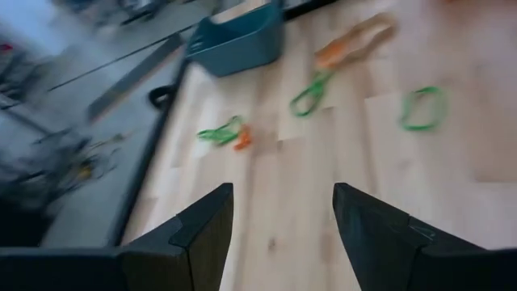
How much left-right adjustment before the fingers are lined up with the teal basket at (234, 45)? (in cm)
6.0 centimetres left
If the gripper moves 100 centimetres in the direction it points, is it still short of the teal basket at (234, 45), or not? Answer yes or no.
no
Say whether I should move up or down, in my camera's view, to point at the teal basket at (234, 45).
up
